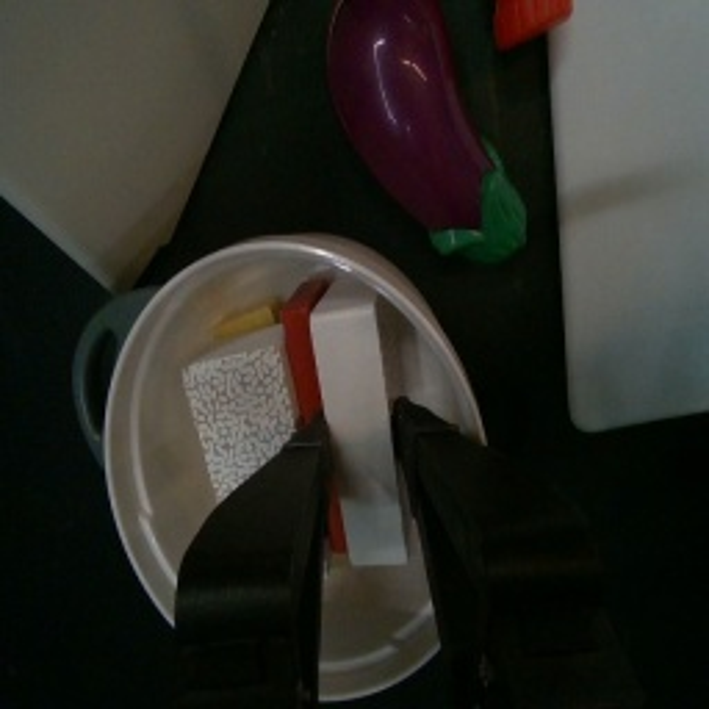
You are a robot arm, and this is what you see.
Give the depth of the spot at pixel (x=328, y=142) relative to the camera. Somewhere near 143 mm.
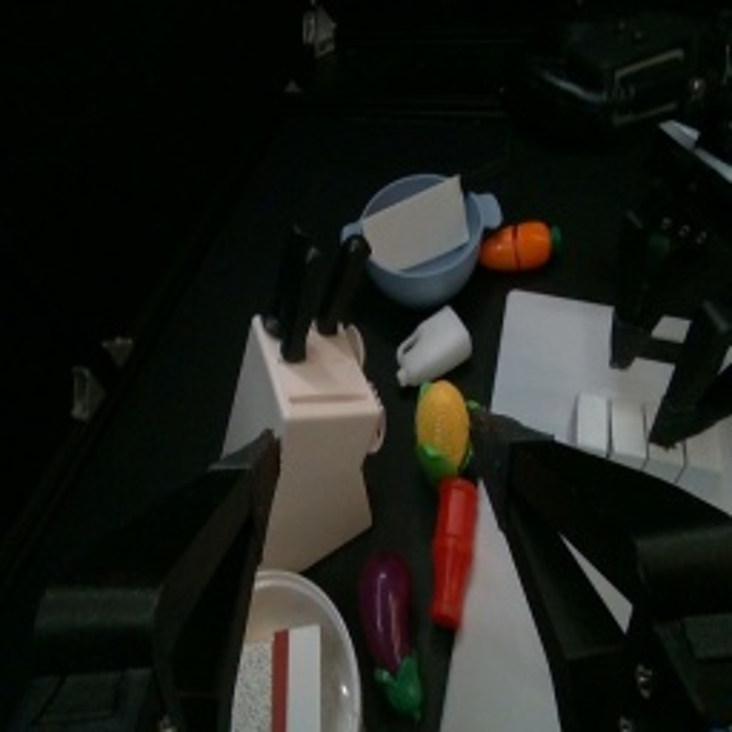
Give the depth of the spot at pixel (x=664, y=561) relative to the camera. Somewhere near 72 mm.
